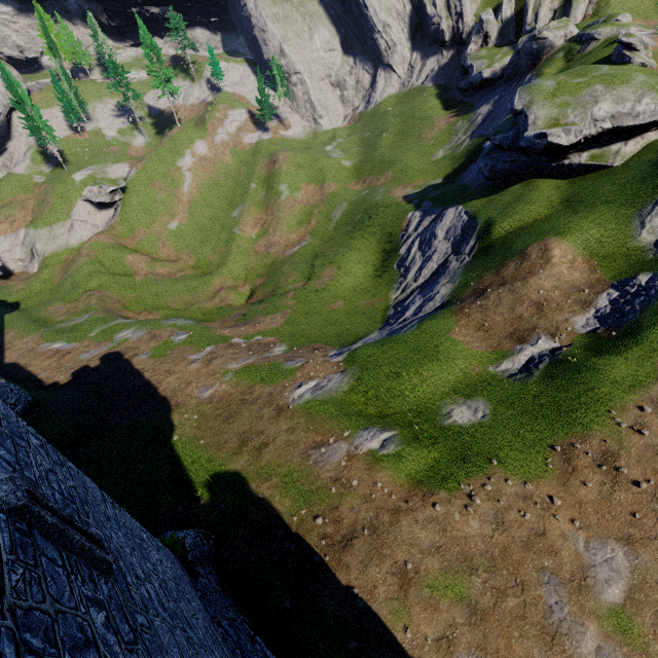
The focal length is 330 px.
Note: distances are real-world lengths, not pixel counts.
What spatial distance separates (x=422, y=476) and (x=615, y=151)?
3076 centimetres

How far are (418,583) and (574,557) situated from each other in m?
5.75

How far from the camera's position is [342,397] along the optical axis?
73.4 ft

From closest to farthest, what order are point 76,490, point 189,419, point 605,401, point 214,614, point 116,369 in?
point 76,490, point 214,614, point 605,401, point 189,419, point 116,369

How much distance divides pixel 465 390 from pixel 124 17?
101m

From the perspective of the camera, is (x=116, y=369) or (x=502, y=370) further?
(x=116, y=369)

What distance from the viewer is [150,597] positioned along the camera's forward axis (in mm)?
6793

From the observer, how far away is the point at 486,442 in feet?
53.8

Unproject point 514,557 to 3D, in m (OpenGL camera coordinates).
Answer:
(6.97, -8.59, -12.35)

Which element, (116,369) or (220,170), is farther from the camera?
(220,170)

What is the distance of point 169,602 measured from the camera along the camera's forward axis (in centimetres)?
764

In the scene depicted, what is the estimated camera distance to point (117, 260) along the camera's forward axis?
5109cm

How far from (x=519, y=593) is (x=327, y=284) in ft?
110

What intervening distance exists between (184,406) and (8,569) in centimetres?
2202

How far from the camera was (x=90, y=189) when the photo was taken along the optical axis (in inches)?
2188

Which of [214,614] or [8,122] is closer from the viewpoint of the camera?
[214,614]

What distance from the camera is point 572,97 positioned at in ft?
88.4

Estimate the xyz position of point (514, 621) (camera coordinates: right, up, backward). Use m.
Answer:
(6.20, -9.78, -11.00)

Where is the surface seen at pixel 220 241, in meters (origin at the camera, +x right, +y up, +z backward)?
(-18.46, 14.96, -56.00)

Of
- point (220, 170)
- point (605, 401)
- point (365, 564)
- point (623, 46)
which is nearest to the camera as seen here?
point (365, 564)

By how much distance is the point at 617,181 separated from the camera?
81.5ft

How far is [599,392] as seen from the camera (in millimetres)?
15781

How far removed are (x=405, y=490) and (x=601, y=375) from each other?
11.3m
